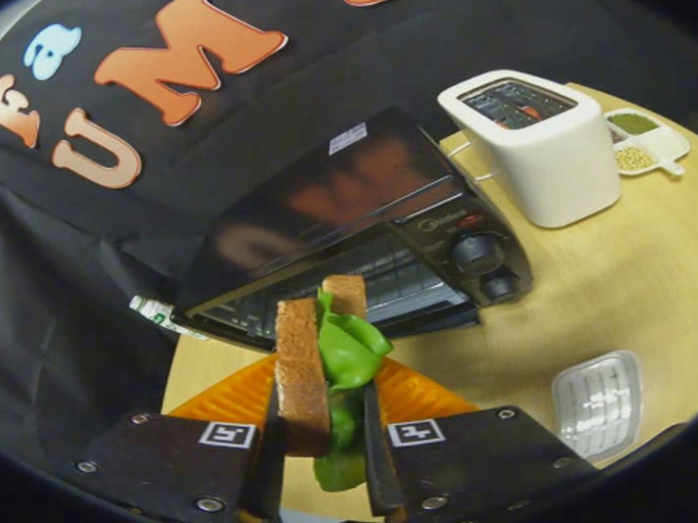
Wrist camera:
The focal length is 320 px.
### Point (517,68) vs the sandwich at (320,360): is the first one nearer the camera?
no

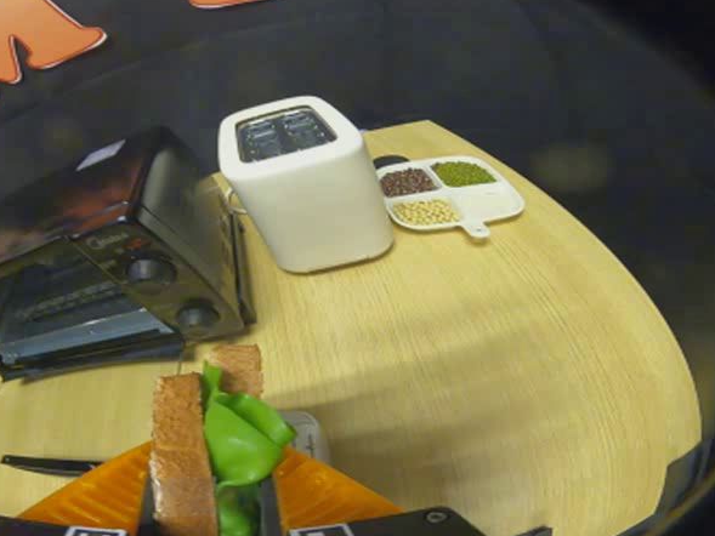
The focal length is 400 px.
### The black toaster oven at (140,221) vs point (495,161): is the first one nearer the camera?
yes

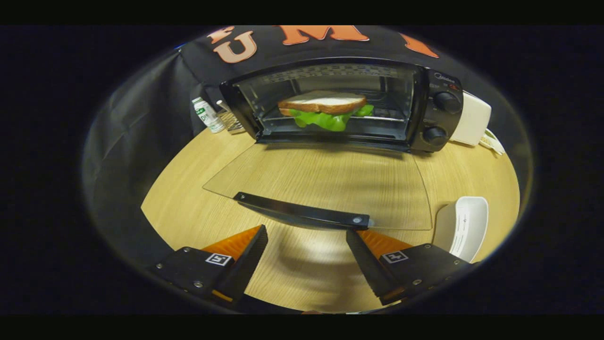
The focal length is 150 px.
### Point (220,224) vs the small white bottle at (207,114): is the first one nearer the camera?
yes

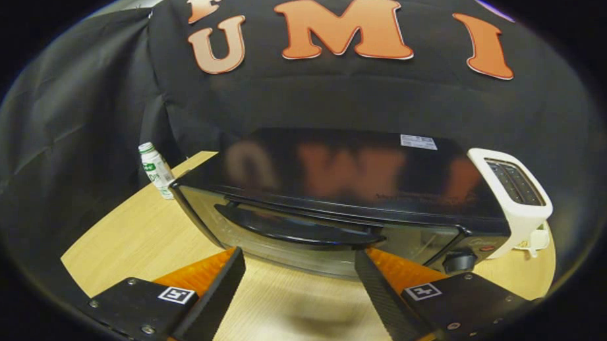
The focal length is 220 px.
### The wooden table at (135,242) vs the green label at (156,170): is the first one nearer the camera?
yes

